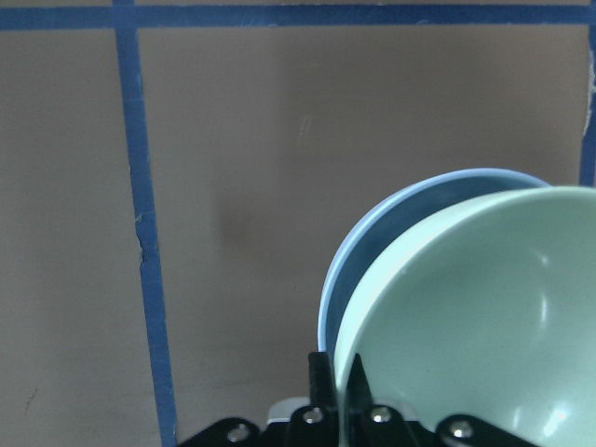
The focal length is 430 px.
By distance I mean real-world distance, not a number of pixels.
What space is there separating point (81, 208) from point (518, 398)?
0.221 meters

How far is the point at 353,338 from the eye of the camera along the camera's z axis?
5.52 inches

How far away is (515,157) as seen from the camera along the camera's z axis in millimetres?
235

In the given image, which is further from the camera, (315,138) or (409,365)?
(315,138)

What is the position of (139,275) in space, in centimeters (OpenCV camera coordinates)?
(-8.3, 2.6, 22.3)

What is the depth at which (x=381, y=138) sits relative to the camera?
0.225m

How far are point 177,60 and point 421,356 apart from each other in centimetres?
17.6

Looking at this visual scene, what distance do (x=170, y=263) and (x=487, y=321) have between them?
15.4cm

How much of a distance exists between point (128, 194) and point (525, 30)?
0.220 m

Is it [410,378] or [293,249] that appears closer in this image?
[410,378]

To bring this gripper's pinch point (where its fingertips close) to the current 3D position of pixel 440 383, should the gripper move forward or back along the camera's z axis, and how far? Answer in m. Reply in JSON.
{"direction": "forward", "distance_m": 0.028}

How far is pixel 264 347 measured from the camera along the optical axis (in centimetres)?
23.8

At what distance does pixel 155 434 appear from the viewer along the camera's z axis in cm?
24.0

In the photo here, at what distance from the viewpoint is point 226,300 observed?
23.1 cm

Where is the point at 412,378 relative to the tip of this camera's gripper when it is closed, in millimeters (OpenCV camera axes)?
(35, 8, 23)

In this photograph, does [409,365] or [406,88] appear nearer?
[409,365]

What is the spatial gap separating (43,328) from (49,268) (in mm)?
32

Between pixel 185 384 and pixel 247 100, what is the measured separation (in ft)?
0.510

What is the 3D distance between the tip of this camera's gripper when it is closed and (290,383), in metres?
0.091

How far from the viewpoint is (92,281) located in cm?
22.1

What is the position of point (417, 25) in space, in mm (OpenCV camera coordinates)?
(59, -100, 217)

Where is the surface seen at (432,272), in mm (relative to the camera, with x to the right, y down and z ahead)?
(54, 19, 176)

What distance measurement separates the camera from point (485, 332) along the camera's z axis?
187 mm

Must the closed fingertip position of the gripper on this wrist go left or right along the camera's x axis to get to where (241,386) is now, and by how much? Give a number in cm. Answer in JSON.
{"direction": "left", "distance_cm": 4.5}

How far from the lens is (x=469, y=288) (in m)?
0.182
